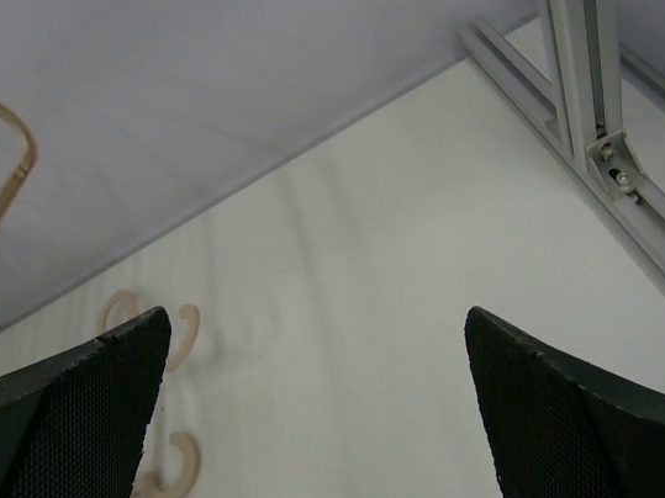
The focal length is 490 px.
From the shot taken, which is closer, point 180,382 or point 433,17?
point 180,382

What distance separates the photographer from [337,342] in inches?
21.26

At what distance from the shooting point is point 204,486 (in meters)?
0.524

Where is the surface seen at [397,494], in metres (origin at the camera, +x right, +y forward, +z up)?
(0.058, 0.428, -0.219)

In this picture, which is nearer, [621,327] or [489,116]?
[621,327]

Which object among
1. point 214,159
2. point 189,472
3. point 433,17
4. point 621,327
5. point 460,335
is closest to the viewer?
point 621,327

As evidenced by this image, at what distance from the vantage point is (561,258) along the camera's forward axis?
471mm

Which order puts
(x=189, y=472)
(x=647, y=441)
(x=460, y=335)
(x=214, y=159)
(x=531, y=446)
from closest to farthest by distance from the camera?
(x=647, y=441)
(x=531, y=446)
(x=460, y=335)
(x=189, y=472)
(x=214, y=159)

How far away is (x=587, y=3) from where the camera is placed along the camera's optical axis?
331 millimetres

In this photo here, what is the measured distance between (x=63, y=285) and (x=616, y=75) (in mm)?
910

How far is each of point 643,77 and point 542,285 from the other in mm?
279

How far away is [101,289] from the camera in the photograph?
0.813m

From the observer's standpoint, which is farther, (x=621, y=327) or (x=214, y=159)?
(x=214, y=159)

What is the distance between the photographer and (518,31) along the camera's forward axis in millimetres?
661

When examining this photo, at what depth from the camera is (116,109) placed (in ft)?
2.146

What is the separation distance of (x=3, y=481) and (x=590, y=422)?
3.68 inches

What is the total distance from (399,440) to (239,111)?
493mm

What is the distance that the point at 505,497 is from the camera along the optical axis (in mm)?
118

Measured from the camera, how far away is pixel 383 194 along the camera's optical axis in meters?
0.623

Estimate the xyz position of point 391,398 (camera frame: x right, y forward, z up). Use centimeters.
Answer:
(5.8, 47.7, -14.8)

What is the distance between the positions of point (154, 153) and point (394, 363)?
0.475 m

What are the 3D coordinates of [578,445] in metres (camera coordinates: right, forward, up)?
(0.043, 0.084, -0.034)

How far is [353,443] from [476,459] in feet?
0.391
